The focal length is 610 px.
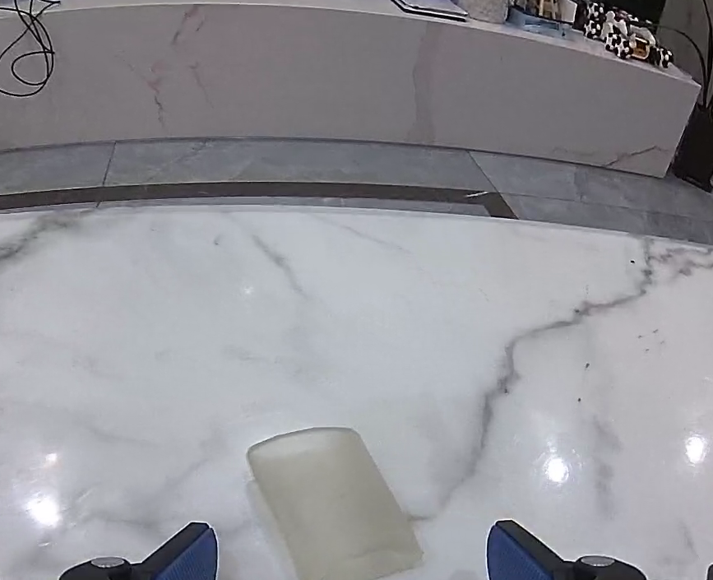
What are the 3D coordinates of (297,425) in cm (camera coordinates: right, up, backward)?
(-2.0, -4.5, -20.1)

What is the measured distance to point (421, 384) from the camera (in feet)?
0.739

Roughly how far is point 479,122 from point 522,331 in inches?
47.21

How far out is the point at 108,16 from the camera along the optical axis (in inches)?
41.35

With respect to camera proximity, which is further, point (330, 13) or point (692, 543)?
point (330, 13)

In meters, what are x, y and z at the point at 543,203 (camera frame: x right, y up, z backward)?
(0.395, 0.193, -1.270)

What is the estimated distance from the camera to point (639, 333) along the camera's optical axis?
0.902 ft

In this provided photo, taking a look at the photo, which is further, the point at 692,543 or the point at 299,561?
the point at 692,543

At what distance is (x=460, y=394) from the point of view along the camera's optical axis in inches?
8.82

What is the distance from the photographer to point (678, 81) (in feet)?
4.486

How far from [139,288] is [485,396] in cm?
14.6

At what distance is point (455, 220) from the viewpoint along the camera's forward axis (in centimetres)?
32.5

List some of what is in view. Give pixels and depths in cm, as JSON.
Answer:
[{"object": "pale translucent block", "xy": [332, 510], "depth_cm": 17.6}]

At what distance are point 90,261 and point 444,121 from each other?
1198mm

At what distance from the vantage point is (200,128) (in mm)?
1248

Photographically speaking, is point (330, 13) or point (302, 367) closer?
point (302, 367)

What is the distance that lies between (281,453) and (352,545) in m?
0.038

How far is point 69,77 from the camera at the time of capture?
1102 mm
